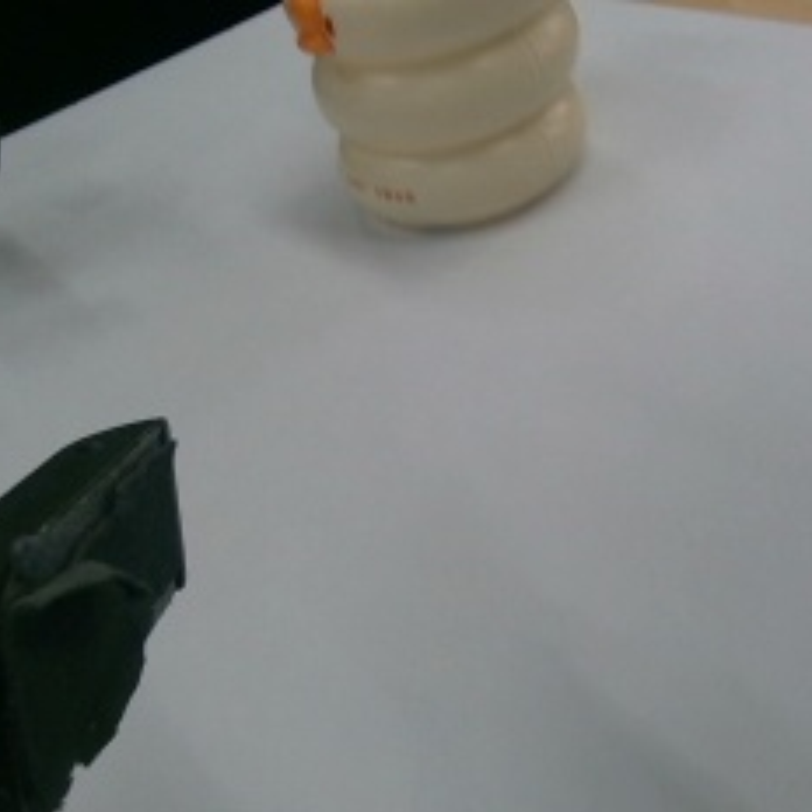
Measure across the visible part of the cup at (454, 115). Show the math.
Physical span ≈ 9.5 cm
Edge pixels: (323, 115), (579, 115)
Apparent span = 579 - 323 = 256 px
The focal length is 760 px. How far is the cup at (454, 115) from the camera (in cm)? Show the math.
Distance from the camera = focal length * physical span / apparent span = 760 * 9.5 / 256 = 28.2 cm
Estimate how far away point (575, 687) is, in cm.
16.5
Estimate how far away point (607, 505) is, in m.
0.196
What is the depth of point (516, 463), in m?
0.212
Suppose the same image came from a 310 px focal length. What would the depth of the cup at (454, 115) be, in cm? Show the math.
Distance from the camera = focal length * physical span / apparent span = 310 * 9.5 / 256 = 11.5 cm
